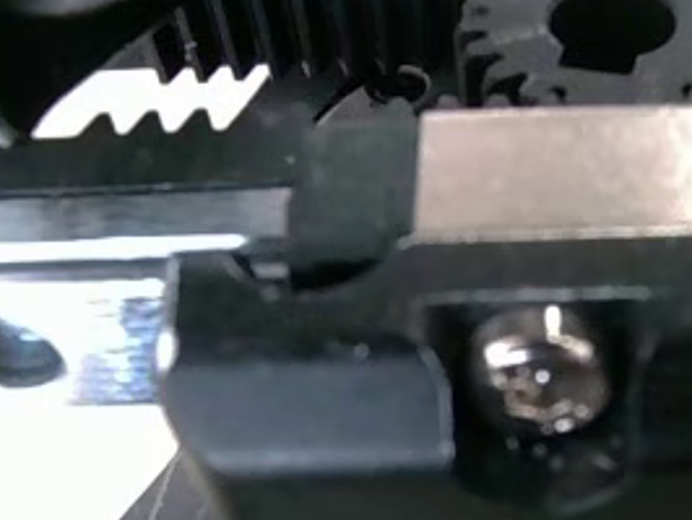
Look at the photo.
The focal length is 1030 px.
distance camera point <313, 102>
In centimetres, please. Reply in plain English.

It's 6 cm away.

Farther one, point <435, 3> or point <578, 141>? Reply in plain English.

Point <435, 3>, I'd say.

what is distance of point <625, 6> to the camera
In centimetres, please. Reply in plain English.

Maybe 6 cm.

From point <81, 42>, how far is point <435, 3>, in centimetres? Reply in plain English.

2 cm or so.

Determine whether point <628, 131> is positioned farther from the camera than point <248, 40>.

No

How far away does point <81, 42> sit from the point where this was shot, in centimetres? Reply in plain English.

I'd estimate 6 cm.

